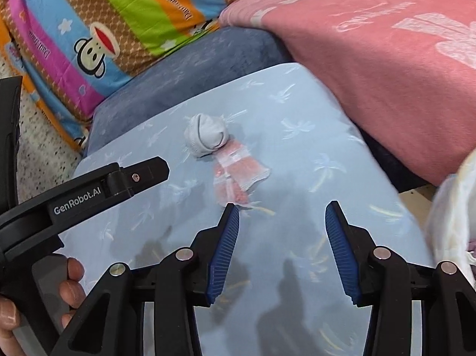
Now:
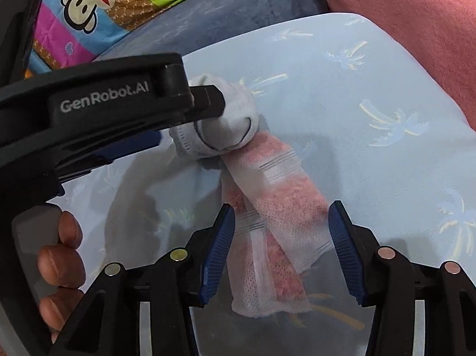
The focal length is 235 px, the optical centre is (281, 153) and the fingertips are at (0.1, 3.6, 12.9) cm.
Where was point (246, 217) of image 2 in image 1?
[224, 175]
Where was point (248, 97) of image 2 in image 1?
[221, 123]
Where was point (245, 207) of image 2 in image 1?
[224, 171]
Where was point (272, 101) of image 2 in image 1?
[238, 124]
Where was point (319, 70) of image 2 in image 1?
[264, 106]
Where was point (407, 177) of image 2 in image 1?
[298, 150]
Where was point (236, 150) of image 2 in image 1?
[219, 148]
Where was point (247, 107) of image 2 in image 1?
[221, 127]
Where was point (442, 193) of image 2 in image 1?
[317, 155]
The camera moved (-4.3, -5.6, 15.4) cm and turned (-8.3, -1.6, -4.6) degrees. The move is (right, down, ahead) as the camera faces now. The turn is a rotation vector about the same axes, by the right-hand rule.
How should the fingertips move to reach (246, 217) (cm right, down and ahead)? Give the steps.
In image 1: (224, 175)
Lens distortion: small
With the camera's turn undone = (224, 175) rotated by (8.3, 1.6, 4.6) degrees = (231, 137)
Parallax in y = 137 - 217 = -80 px
Pixels from centre = 137 - 153 = -16 px
Depth = (focal length * move down - pixels from centre * move ahead) / parallax = (235 * (-5.6) - (-16) * 15.4) / (-80) = (-1316 - (-246.4)) / (-80) = -1069.6 / (-80) = 13.4 cm
Right of the camera: about -2.1 cm
Down from the camera: about 3.8 cm
From the fingertips = (right, down, depth) - fingertips = (-2.1, 3.8, 13.4) - (0.1, 3.6, 12.9) = (-2.2, 0.2, 0.5) cm
Between the fingers? maybe
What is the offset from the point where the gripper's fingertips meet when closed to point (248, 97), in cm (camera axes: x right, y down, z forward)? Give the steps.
In image 1: (221, 123)
Lens distortion: too large to triangulate
Depth by eye: about 13.9 cm
Right of the camera: about -2.1 cm
Down from the camera: about -3.4 cm
From the fingertips = (right, down, depth) - fingertips = (-2.1, -3.4, 13.9) - (0.1, 3.6, 12.9) = (-2.2, -7.0, 1.0) cm
Between the fingers? no
